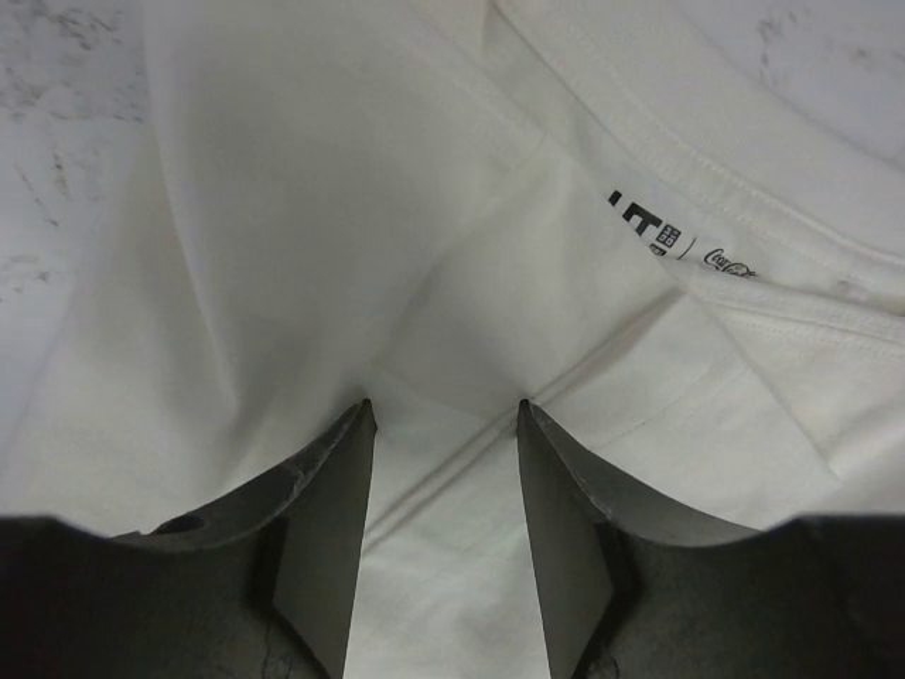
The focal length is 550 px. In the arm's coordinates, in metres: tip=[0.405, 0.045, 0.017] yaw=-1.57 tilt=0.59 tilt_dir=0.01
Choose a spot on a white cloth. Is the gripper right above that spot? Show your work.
White cloth: at (365, 208)
Spot straight below the gripper: (442, 413)
Error right in the image ≈ -0.019 m
Error up in the image ≈ 0.055 m
Image right, in the arm's axes = (cos(yaw), sin(yaw)) = (cos(-1.57), sin(-1.57)) = (0.001, -1.000)
Image up, in the arm's axes = (-sin(yaw), cos(yaw)) = (1.000, 0.001)
Move = error right · image right + error up · image up = -0.019 · (0.001, -1.000) + 0.055 · (1.000, 0.001) = (0.055, 0.019) m
New position = tip + move = (0.405, 0.045) + (0.055, 0.019) = (0.460, 0.064) m
Distance to move = √(0.055² + 0.019²) = 0.058 m
Lined up (within 0.02 m)? 0.058 ≥ 0.02, so no
